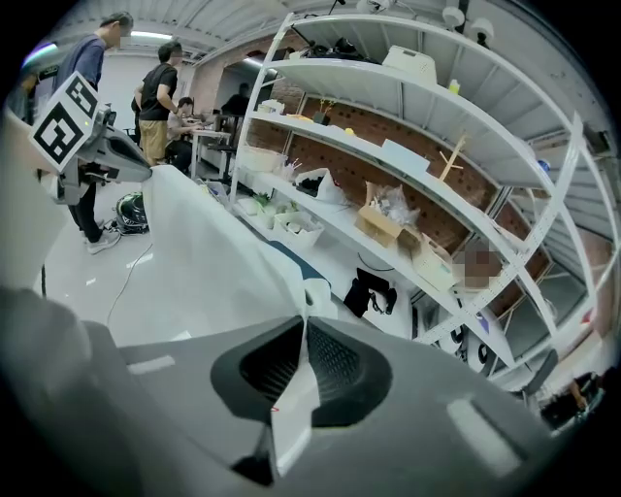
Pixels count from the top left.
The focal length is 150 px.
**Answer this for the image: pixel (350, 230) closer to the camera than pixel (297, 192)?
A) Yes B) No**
A) Yes

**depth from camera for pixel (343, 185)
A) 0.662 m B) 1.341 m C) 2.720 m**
B) 1.341 m

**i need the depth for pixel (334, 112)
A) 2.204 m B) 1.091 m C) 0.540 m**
B) 1.091 m

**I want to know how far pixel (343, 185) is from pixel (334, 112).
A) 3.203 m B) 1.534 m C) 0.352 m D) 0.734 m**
D) 0.734 m

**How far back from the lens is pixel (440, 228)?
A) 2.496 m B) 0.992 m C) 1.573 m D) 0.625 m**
B) 0.992 m

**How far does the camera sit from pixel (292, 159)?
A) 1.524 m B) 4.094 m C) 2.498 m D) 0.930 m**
A) 1.524 m

